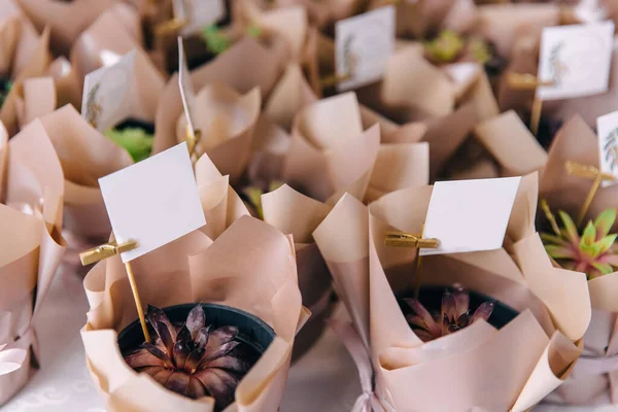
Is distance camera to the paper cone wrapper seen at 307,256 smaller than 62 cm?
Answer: Yep.
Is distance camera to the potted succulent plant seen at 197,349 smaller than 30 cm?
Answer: Nope.
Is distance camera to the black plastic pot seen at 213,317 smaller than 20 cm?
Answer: Nope.
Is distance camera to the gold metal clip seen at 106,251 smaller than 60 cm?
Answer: Yep.
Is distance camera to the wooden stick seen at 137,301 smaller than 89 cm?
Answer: Yep.
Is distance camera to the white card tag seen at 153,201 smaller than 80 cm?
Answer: Yep.
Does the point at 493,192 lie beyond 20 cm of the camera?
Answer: Yep.
